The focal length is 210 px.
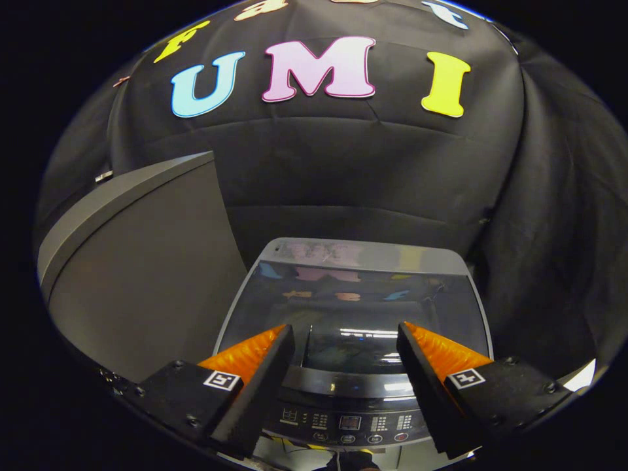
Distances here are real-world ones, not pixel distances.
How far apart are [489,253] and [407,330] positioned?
0.76 m

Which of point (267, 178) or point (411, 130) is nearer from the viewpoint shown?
point (411, 130)

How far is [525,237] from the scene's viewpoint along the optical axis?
40.3cm

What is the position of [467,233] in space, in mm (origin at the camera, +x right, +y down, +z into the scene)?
(600, -10, 672)

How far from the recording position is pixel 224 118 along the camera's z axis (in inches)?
22.47

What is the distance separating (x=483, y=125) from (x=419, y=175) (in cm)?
33.5

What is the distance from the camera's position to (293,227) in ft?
2.56

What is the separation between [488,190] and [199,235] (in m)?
0.86

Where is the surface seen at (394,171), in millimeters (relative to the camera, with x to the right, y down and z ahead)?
(245, -233, 601)

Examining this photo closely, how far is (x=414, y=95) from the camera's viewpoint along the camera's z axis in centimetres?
43.9

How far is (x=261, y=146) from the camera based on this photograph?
62.0 cm

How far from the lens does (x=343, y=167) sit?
62.4cm

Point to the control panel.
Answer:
(349, 422)

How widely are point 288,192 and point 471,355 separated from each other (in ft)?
2.29

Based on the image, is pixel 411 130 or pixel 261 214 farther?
pixel 261 214

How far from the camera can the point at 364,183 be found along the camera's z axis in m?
0.64

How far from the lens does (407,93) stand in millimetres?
440
